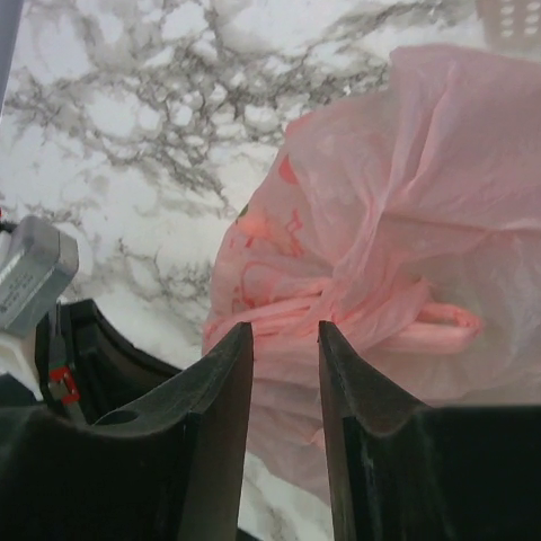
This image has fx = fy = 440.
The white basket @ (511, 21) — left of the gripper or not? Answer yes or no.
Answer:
No.
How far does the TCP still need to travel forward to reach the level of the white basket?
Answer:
26.9 centimetres.
